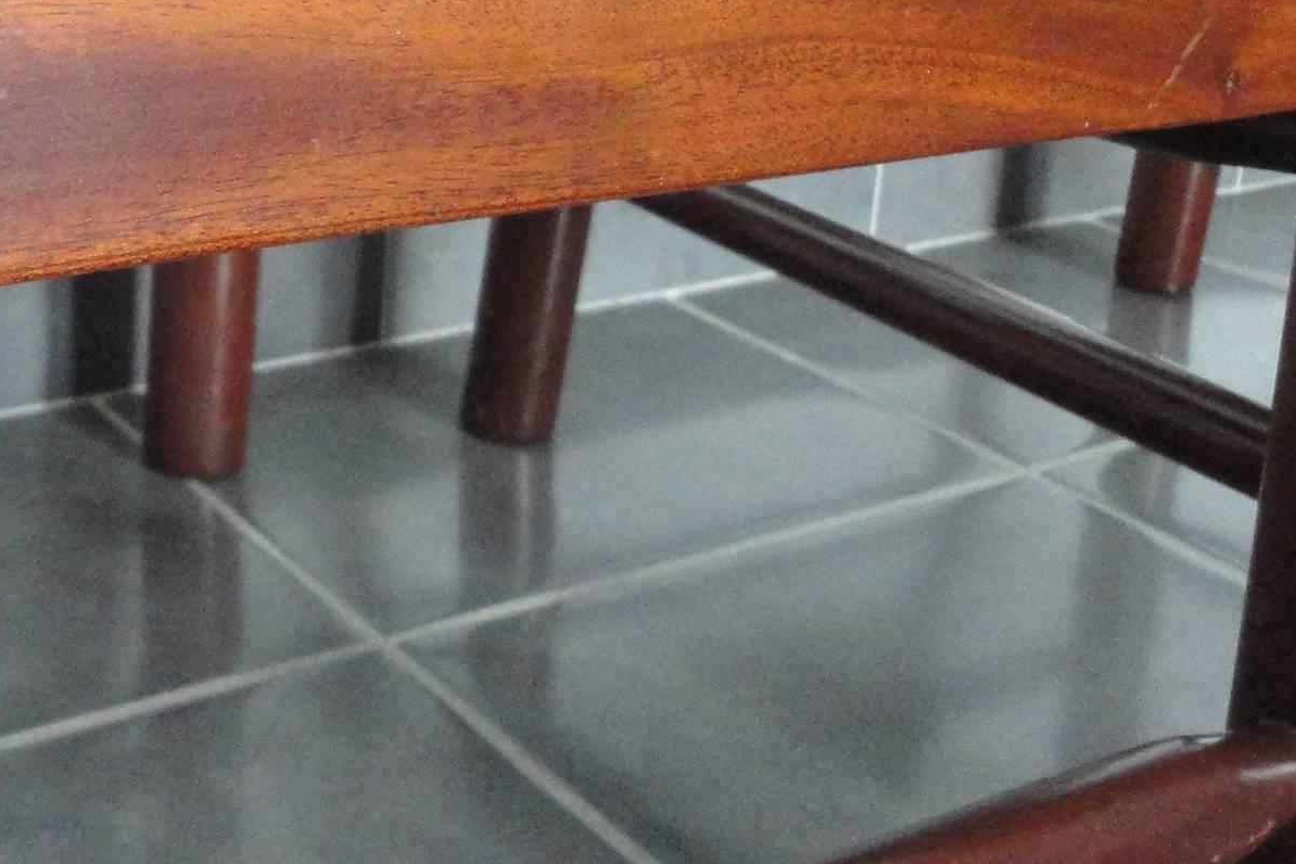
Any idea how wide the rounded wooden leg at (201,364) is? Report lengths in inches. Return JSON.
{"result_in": 1.7}
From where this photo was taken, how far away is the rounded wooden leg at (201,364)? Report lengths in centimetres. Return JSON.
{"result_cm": 124.5}
